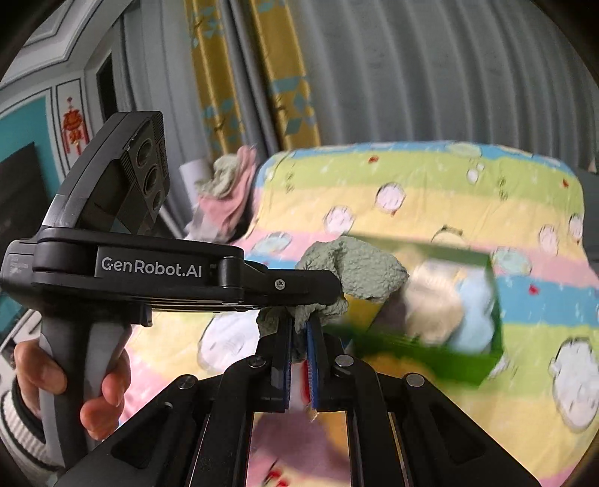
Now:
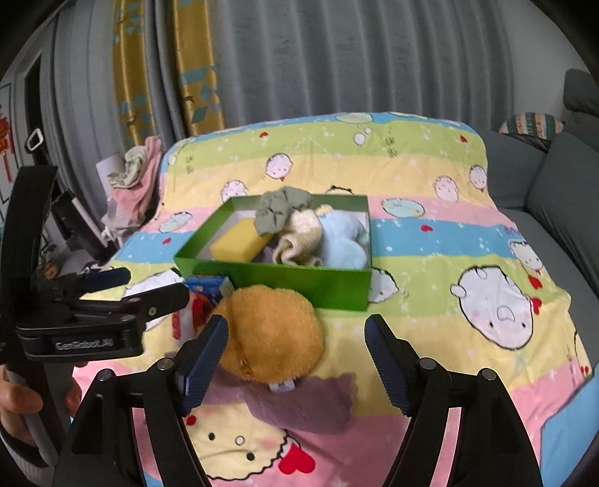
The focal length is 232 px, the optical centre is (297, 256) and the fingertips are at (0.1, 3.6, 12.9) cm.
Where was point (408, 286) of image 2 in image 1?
[517, 360]
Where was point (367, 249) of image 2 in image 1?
[491, 320]
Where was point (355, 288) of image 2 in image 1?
[480, 366]
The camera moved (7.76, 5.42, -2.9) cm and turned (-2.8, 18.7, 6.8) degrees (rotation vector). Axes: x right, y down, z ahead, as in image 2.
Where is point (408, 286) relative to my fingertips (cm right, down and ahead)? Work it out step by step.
In image 1: (517, 360)
Lens distortion: too large to triangulate
Depth ≈ 29.5 cm
Right of the camera ≈ 15.5 cm
Down from the camera ≈ 4.2 cm
Offset = (right, down, depth) - fingertips = (15.5, 4.2, 29.5) - (0.1, 3.6, 12.9) = (15.4, 0.6, 16.6) cm
Would closing now pinch that exact spot? no
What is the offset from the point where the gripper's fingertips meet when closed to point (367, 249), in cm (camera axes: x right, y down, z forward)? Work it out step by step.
In image 1: (491, 320)
Lens distortion: too large to triangulate
Depth ≈ 28.7 cm
Right of the camera ≈ 8.9 cm
Down from the camera ≈ -0.9 cm
Offset = (right, down, depth) - fingertips = (8.9, -0.9, 28.7) - (0.1, 3.6, 12.9) = (8.8, -4.5, 15.8) cm
Would closing now pinch that exact spot? no
